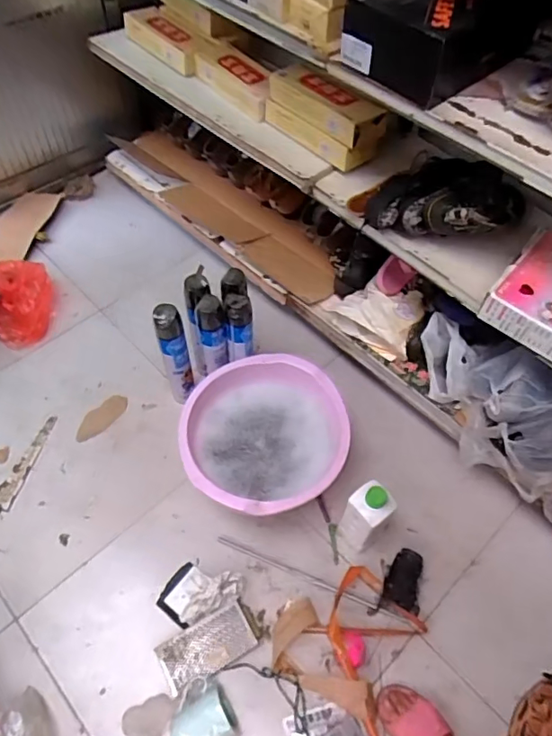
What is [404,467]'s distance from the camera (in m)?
1.209

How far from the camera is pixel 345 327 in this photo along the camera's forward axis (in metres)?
1.348

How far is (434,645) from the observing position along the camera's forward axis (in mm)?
1076

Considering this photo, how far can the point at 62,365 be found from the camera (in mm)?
1378

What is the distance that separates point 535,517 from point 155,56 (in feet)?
4.685

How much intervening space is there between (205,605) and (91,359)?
69.6 centimetres

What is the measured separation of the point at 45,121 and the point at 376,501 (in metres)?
1.404

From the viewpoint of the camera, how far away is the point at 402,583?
1.111 m

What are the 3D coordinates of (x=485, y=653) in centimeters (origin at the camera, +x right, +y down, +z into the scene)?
(43.1, 58.6, 107.6)

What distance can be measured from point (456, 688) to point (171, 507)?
27.32 inches

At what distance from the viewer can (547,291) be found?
97.1cm

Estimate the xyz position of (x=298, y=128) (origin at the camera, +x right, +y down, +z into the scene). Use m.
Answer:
(0.049, -0.537, 1.176)

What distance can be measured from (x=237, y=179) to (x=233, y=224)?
128mm

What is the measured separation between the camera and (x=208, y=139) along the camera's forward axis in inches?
57.72

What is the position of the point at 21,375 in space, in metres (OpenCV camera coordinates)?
(-0.662, 0.020, 1.362)

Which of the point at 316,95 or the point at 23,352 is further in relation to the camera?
the point at 23,352

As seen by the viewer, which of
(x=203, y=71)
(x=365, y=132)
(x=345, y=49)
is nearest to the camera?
(x=345, y=49)

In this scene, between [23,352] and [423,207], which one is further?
[23,352]

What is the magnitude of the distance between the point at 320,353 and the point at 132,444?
56.3 cm

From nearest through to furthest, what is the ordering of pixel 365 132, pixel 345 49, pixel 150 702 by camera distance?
pixel 345 49 < pixel 150 702 < pixel 365 132

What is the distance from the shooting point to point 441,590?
112.9cm

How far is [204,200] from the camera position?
61.13 inches

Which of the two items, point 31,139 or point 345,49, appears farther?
point 31,139
